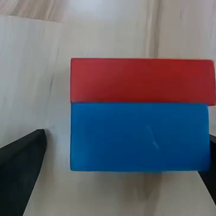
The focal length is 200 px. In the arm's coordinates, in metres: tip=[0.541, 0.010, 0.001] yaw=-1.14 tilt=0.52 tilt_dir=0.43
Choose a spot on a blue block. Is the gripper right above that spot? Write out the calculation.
Blue block: at (140, 137)
Spot straight below the gripper: (121, 139)
Error right in the picture ≈ 0.006 m
Error up in the picture ≈ 0.002 m
Picture right, in the arm's axes = (cos(yaw), sin(yaw)) = (cos(-1.14), sin(-1.14)) = (0.418, -0.909)
Picture up, in the arm's axes = (-sin(yaw), cos(yaw)) = (0.909, 0.418)
Move = error right · picture right + error up · picture up = 0.006 · (0.418, -0.909) + 0.002 · (0.909, 0.418) = (0.004, -0.005) m
Target = tip + move = (0.541, 0.010) + (0.004, -0.005) = (0.545, 0.005) m
Distance to move = √(0.004² + (-0.005)²) = 0.006 m
Lined up (within 0.02 m)? 0.006 < 0.02, so yes
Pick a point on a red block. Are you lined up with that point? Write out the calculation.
Red block: at (142, 80)
Spot straight below the gripper: (121, 139)
Error right in the picture ≈ 0.010 m
Error up in the picture ≈ 0.029 m
Picture right, in the arm's axes = (cos(yaw), sin(yaw)) = (cos(-1.14), sin(-1.14)) = (0.418, -0.909)
Picture up, in the arm's axes = (-sin(yaw), cos(yaw)) = (0.909, 0.418)
Move = error right · picture right + error up · picture up = 0.010 · (0.418, -0.909) + 0.029 · (0.909, 0.418) = (0.031, 0.003) m
Target = tip + move = (0.541, 0.010) + (0.031, 0.003) = (0.572, 0.013) m
Distance to move = √(0.031² + 0.003²) = 0.031 m
Lined up (within 0.02 m)? 0.031 ≥ 0.02, so no
